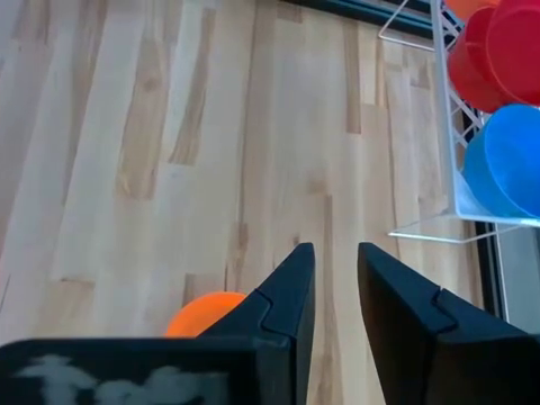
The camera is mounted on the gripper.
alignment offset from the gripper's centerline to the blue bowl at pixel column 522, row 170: 0.221 meters to the right, 0.053 meters down
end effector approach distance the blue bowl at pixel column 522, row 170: 0.289 meters
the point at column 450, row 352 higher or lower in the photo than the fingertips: lower
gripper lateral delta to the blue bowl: 0.221 meters to the right
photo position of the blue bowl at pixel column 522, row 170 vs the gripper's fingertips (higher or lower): higher
